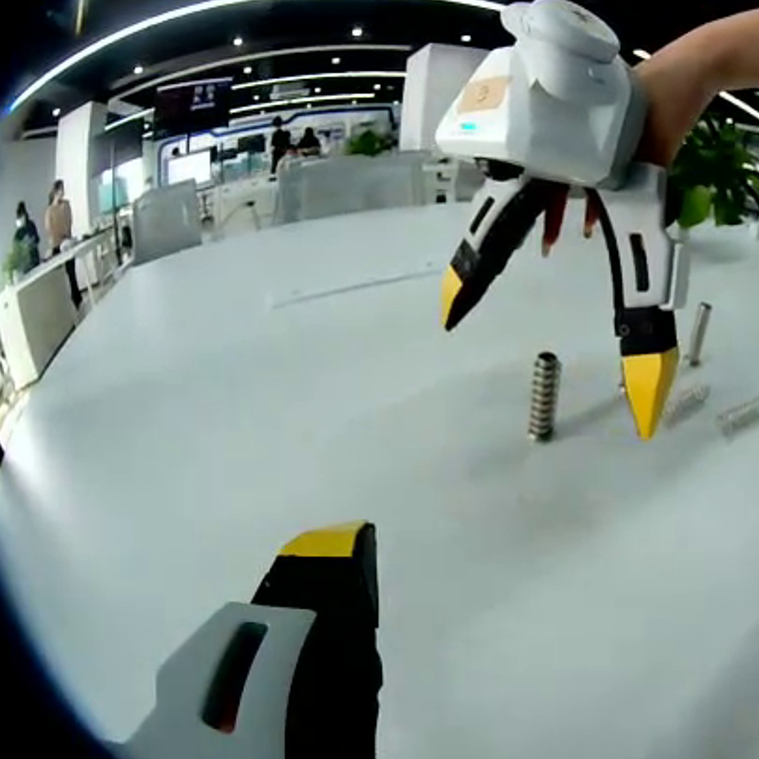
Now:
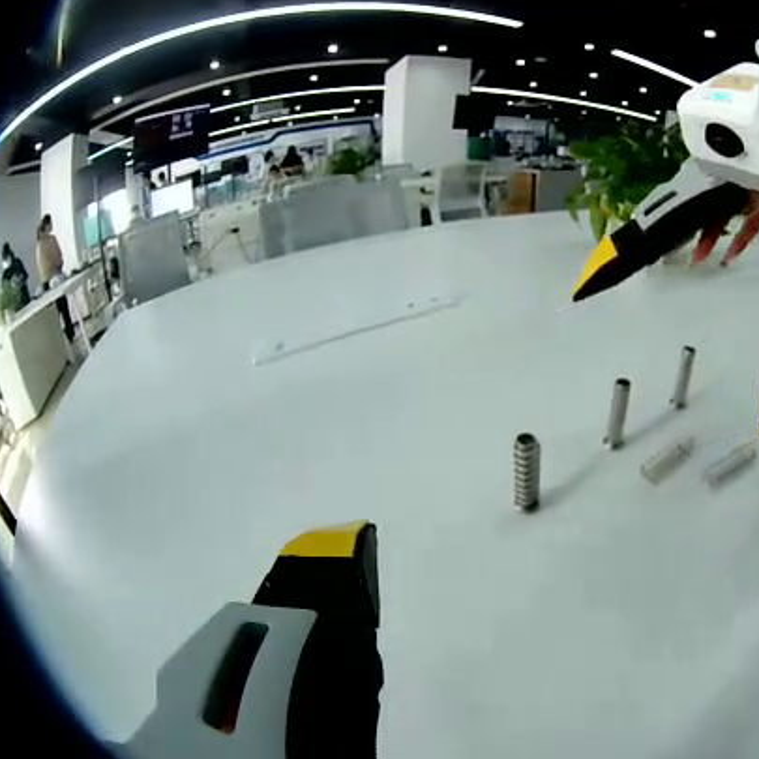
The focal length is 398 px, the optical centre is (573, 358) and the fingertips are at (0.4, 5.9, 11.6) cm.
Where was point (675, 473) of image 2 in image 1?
[690, 418]
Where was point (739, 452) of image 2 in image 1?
[753, 404]
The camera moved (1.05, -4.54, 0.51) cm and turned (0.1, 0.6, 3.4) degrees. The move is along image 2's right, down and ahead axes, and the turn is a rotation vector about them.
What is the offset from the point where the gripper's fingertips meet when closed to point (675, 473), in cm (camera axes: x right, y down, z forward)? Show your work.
In image 1: (690, 418)
Lens distortion: too large to triangulate
Depth by eye ≈ 28.2 cm
Right of the camera ≈ 7.6 cm
Down from the camera ≈ 8.6 cm
From the fingertips = (right, down, depth) − fingertips = (7.6, 8.6, 28.2) − (0.4, 5.9, 11.6) = (7.2, 2.7, 16.6) cm
Between the fingers? no
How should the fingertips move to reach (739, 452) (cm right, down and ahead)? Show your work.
In image 1: (753, 404)
Lens distortion: too large to triangulate
Depth by eye ≈ 28.5 cm
Right of the camera ≈ 12.9 cm
Down from the camera ≈ 7.3 cm
From the fingertips = (right, down, depth) − fingertips = (12.9, 7.3, 28.5) − (0.4, 5.9, 11.6) = (12.5, 1.4, 16.9) cm
Between the fingers? no
